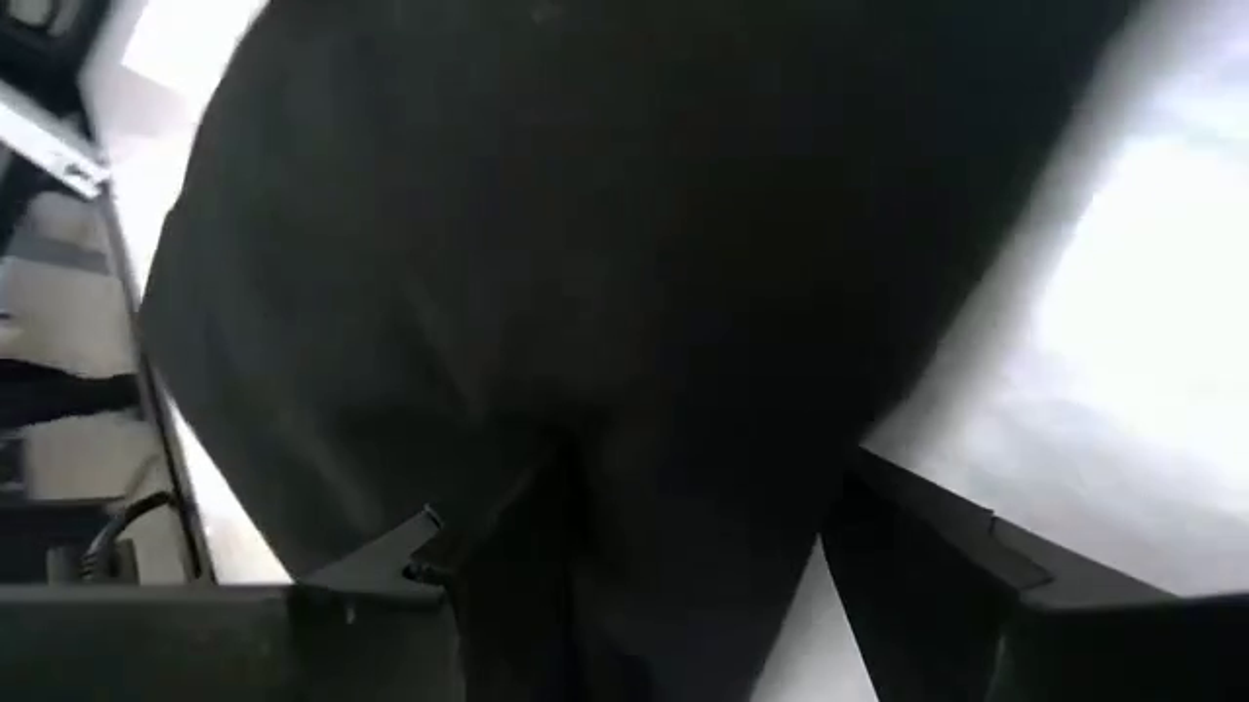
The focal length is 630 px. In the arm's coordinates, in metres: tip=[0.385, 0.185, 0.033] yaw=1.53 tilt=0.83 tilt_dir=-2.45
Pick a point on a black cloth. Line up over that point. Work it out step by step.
Black cloth: at (588, 234)
Going straight down, the gripper lands at: (709, 462)
Gap right in the image ≈ -0.022 m
Gap up in the image ≈ 0.047 m
Image right, in the arm's axes = (cos(yaw), sin(yaw)) = (cos(1.53), sin(1.53)) = (0.041, 0.999)
Image up, in the arm's axes = (-sin(yaw), cos(yaw)) = (-0.999, 0.041)
Move = gap right × image right + gap up × image up = -0.022 × (0.041, 0.999) + 0.047 × (-0.999, 0.041) = (-0.048, -0.020) m
New position = tip + move = (0.385, 0.185) + (-0.048, -0.020) = (0.337, 0.165) m
Length of the move = √((-0.048)² + (-0.020)²) = 0.052 m
Lined up to begin with (within 0.02 m)? 0.052 ≥ 0.02, so no
